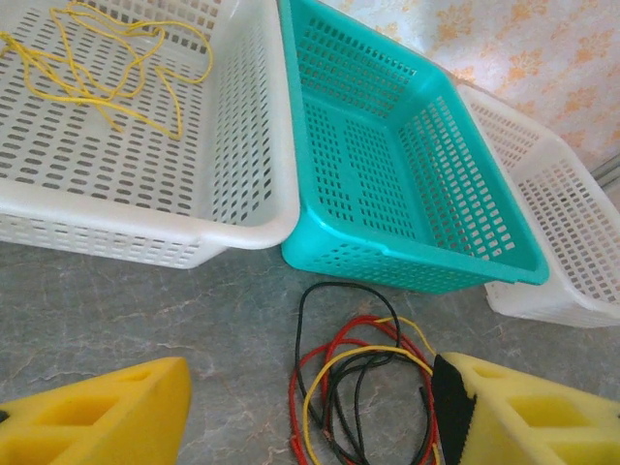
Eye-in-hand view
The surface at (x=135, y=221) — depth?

0.180 meters from the camera.

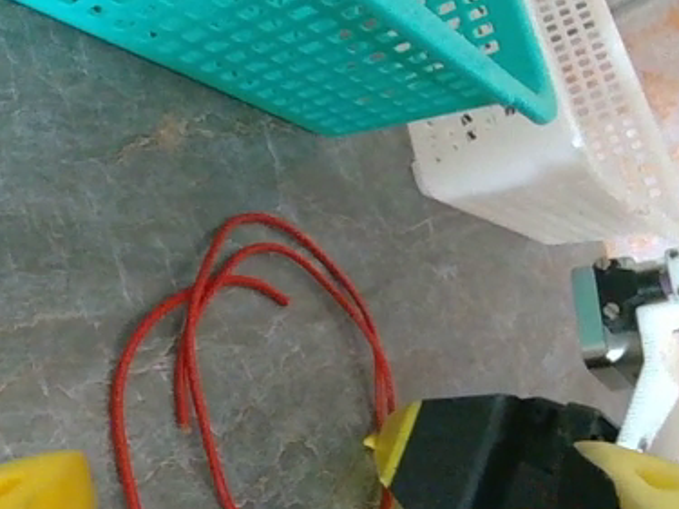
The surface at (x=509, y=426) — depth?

0.255 meters from the camera.

